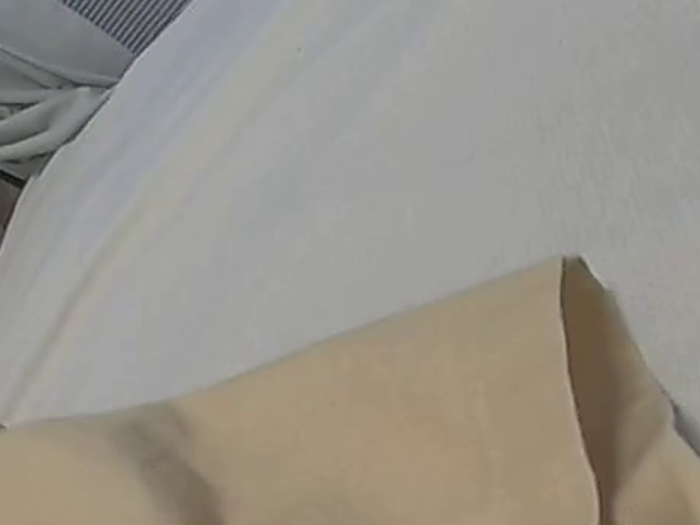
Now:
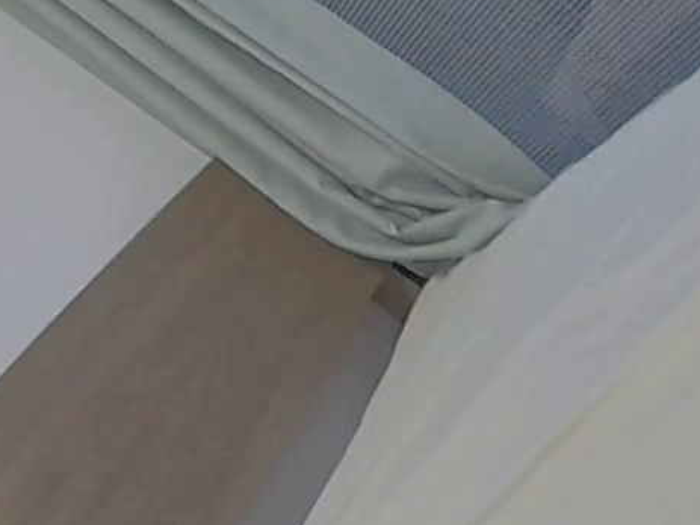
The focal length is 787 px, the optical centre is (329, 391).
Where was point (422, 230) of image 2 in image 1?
[10, 127]
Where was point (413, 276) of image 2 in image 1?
[10, 177]
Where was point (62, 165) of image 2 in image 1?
out of view
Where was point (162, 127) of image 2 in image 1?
out of view
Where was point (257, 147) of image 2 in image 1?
out of view
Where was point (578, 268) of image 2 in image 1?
[137, 129]
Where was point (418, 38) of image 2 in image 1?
out of view
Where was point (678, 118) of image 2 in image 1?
out of view
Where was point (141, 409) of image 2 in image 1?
out of view
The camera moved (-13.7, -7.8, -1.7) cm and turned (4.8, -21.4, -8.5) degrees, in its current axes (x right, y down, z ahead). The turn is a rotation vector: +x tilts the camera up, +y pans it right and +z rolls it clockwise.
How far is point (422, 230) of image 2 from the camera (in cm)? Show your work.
In image 1: (10, 127)
Lens distortion: too large to triangulate
Depth ≈ 132.4 cm
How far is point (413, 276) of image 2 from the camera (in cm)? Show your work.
In image 1: (10, 177)
Lens distortion: too large to triangulate
Depth ≈ 147.1 cm
